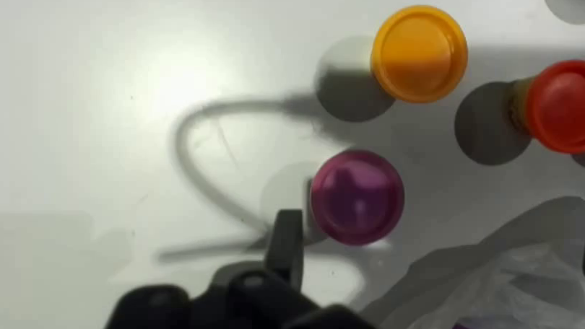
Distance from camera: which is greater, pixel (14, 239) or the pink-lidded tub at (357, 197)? Pixel (14, 239)
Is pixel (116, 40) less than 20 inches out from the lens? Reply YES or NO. YES
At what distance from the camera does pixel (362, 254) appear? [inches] 13.4 inches
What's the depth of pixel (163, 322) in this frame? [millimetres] 103 millimetres
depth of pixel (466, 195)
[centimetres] 33.8 centimetres
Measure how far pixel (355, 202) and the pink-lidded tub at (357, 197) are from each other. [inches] 0.1 inches
